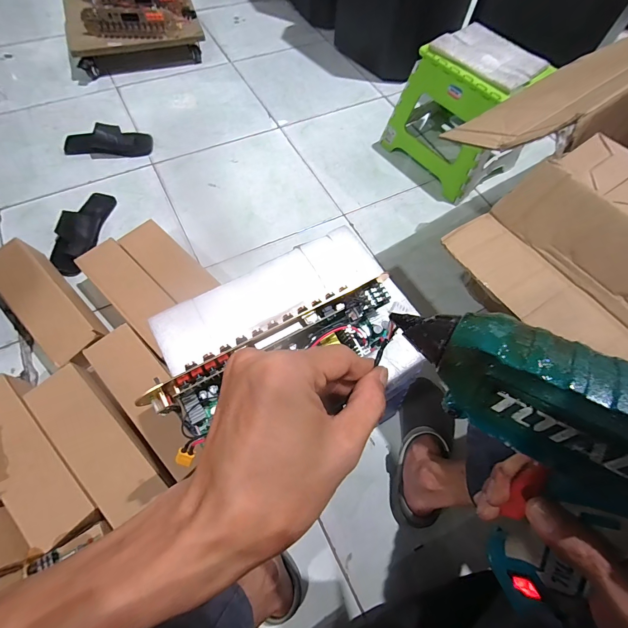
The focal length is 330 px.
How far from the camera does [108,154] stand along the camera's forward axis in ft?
3.06

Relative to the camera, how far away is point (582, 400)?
0.14 meters

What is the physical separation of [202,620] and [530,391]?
32.2cm

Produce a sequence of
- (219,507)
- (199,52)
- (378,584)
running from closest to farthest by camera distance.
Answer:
(219,507) < (378,584) < (199,52)

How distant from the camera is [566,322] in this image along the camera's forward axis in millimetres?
394

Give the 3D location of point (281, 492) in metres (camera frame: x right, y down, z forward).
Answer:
(-0.014, 0.073, 0.137)

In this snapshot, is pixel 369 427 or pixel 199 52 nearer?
pixel 369 427

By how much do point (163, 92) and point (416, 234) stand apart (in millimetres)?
918

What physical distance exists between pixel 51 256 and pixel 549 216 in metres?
0.96

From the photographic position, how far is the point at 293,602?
0.50 m

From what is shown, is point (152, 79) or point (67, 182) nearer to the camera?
point (67, 182)

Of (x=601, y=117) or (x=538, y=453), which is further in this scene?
(x=601, y=117)

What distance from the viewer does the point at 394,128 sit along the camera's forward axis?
94.2 cm

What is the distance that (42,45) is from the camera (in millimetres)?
1147

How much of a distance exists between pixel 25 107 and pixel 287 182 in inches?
33.20

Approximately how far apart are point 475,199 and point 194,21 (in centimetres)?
106.2

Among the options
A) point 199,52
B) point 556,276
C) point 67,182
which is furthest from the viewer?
point 199,52

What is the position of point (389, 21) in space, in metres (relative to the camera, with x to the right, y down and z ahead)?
(0.229, -0.888, 1.012)

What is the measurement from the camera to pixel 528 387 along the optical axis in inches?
5.82

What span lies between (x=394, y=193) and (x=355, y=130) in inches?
10.47

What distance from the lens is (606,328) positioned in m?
0.39

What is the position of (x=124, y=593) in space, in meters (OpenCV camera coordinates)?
(-0.076, 0.112, 0.134)

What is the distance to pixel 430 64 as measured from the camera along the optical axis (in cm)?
78.9
